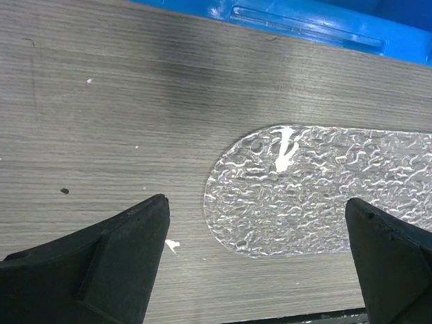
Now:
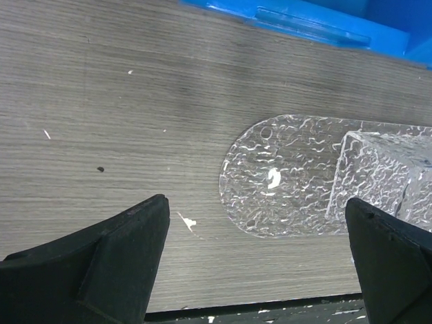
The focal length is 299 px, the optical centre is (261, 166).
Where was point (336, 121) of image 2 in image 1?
[340, 131]
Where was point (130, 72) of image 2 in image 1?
[89, 80]
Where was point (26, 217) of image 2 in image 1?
out of view
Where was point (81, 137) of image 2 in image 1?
[37, 157]
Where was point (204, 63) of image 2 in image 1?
[180, 67]
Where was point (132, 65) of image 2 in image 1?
[90, 72]
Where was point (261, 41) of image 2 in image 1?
[250, 39]
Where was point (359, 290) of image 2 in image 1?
[362, 304]
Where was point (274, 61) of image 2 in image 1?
[265, 63]
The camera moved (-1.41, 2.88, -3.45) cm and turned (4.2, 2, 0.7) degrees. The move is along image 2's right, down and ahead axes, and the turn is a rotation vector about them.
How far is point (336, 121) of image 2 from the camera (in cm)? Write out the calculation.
In image 1: (340, 131)
Lens distortion: small
Corrected for the turn = (340, 131) rotated by (-4.2, -2, -0.7) degrees = (328, 152)
Shift in y = 152 − 121 = 31 px
Pixels from centre = 152 − 166 = -14 px
Depth = (focal length × move down − pixels from centre × move ahead) ÷ shift = (299 × 2.88 − (-14) × (-3.45)) ÷ 31 = (861.12 − 48.3) ÷ 31 = 812.82 ÷ 31 = 26.2 cm
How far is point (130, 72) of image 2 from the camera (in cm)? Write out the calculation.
In image 1: (89, 80)
Lens distortion: small
Corrected for the turn = (89, 80) rotated by (-4.2, -2, -0.7) degrees = (77, 104)
Shift in x = 77 − 130 = -53 px
Pixels from centre = 77 − 261 = -184 px
Depth = (focal length × move right − pixels from centre × move ahead) ÷ shift = (299 × (-1.41) − (-184) × (-3.45)) ÷ (-53) = (-421.59 − 634.8) ÷ (-53) = -1056.39 ÷ (-53) = 19.9 cm
